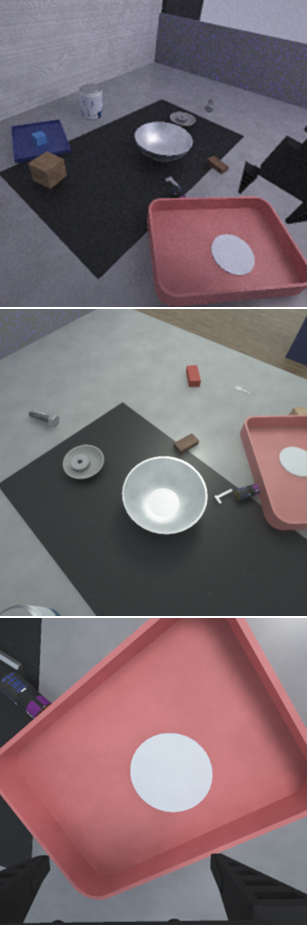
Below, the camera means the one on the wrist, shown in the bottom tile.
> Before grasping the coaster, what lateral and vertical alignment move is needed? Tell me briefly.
Correction is 3.4 cm right and 1.5 cm up.
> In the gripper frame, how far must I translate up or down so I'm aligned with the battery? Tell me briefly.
Looks like 9.5 cm up.
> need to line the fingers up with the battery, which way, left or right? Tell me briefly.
Hmm, left.
